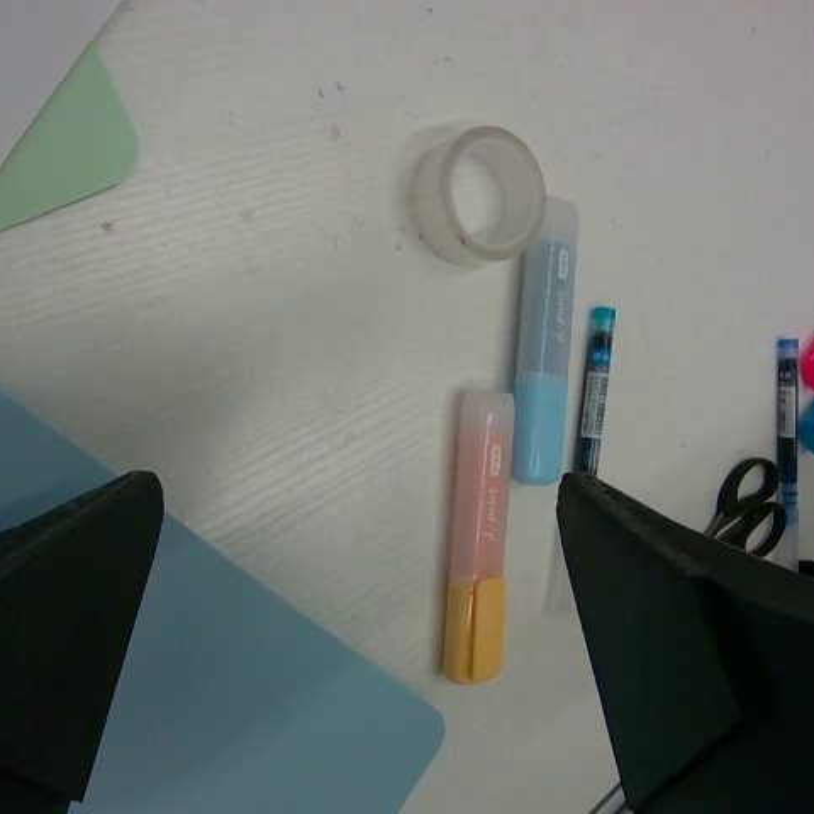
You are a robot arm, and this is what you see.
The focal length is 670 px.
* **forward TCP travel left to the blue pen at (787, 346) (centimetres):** 20
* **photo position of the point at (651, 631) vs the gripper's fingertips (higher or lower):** lower
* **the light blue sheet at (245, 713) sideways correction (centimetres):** left: 4
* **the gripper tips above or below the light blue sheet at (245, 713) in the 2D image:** above
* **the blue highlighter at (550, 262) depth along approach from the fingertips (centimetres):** 14
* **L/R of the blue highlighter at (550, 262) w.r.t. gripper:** right
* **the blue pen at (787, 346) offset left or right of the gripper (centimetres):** right: 25
